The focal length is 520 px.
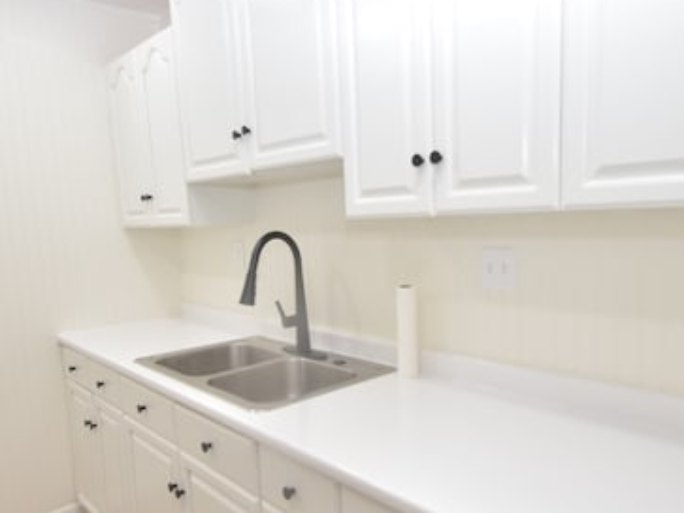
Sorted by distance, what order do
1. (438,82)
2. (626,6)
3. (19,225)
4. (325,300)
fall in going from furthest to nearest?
(19,225) → (325,300) → (438,82) → (626,6)

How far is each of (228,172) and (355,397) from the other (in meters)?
0.88

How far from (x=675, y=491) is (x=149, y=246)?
8.16ft

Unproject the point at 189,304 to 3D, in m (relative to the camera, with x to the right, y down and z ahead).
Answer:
(-0.81, 0.26, 2.79)

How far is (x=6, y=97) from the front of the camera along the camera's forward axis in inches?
91.4

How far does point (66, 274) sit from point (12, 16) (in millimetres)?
1141

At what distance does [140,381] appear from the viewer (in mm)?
1755

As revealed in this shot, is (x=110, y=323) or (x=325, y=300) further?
(x=110, y=323)

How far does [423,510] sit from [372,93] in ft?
3.07

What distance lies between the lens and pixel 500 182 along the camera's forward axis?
107 cm

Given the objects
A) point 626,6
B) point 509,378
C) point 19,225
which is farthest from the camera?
point 19,225

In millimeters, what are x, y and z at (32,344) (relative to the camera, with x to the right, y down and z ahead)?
(-1401, 403, 2407)

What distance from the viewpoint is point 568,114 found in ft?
3.13

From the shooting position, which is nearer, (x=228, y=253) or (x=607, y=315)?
(x=607, y=315)

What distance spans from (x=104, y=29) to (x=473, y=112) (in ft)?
7.13

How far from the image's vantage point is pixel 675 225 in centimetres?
107

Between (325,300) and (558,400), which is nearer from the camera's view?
(558,400)

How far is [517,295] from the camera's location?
1361mm

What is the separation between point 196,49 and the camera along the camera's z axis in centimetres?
184

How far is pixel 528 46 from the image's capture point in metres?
1.00

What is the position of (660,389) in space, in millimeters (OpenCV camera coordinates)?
(702, 293, 1103)

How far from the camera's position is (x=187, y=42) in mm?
1879

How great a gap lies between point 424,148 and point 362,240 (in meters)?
0.64
